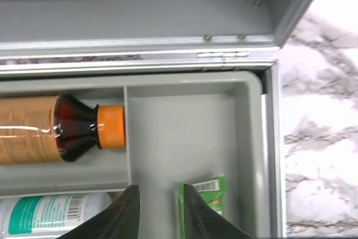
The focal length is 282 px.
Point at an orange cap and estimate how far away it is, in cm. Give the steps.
Position in the image: (111, 126)
Edges: (110, 106), (111, 148)
Apparent span = sqrt((111 - 110)^2 + (148 - 106)^2) = 42 px
True span ≈ 2.6 cm
Depth = focal length * true span / apparent span = 282 * 2.6 / 42 = 17.5 cm
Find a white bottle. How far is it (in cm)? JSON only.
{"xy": [34, 215], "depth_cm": 16.6}
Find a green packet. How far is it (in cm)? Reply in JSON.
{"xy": [214, 197], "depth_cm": 19.2}
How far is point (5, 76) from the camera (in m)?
0.170
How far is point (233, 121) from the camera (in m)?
0.207
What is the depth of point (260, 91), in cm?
18.0
